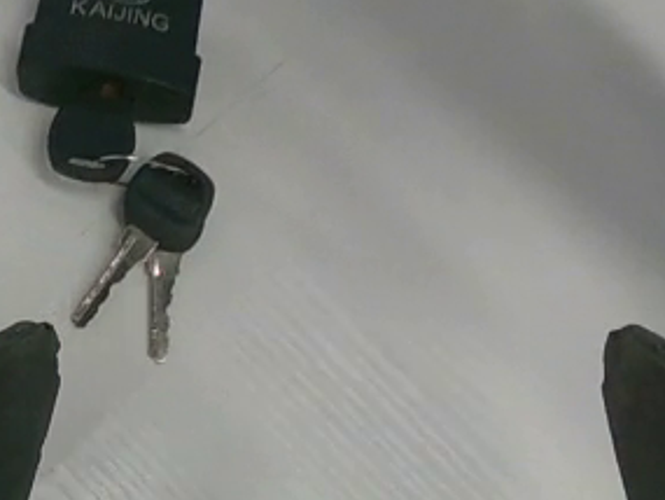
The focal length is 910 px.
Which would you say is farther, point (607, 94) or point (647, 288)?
point (607, 94)

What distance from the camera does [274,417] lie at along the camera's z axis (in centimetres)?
29.7

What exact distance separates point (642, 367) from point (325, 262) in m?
0.191

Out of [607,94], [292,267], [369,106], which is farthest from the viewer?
[607,94]

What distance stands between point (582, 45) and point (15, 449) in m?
0.318

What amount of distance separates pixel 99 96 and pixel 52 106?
0.86 inches

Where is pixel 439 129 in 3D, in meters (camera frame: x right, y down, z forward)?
(0.042, -0.047, 0.351)

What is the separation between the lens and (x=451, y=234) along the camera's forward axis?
13.33 inches

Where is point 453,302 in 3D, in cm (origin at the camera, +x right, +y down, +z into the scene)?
(4.4, 1.9, 33.0)

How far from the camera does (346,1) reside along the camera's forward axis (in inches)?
13.97

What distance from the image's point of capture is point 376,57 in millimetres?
351

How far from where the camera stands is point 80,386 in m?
0.280

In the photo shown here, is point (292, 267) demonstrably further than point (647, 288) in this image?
No

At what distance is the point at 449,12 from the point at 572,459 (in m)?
0.182

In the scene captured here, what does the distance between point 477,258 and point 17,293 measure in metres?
0.162

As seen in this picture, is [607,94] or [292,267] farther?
[607,94]

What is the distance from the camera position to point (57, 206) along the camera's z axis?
0.295 m

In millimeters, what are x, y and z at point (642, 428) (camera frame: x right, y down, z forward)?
(46, 26, 132)

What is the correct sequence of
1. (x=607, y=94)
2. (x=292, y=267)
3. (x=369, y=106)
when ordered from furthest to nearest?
(x=607, y=94) > (x=369, y=106) > (x=292, y=267)

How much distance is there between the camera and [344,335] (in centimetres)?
31.3

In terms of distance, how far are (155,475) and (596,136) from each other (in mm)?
222

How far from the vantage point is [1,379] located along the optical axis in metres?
0.129

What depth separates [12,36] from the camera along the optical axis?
30.7 cm
